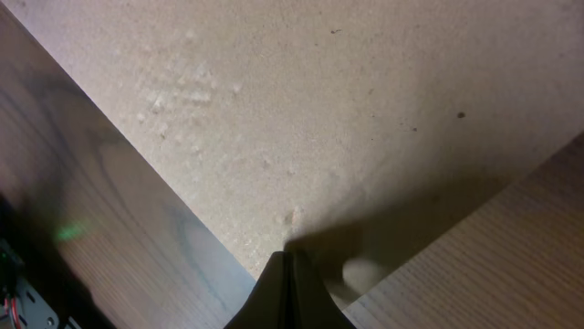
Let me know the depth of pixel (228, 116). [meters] 0.094 m.
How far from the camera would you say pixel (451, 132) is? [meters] 0.076 m.
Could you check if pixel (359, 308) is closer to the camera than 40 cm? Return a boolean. True
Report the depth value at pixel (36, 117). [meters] 0.297 m.
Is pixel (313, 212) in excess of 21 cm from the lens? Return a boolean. False
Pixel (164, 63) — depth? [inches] 3.9 in.
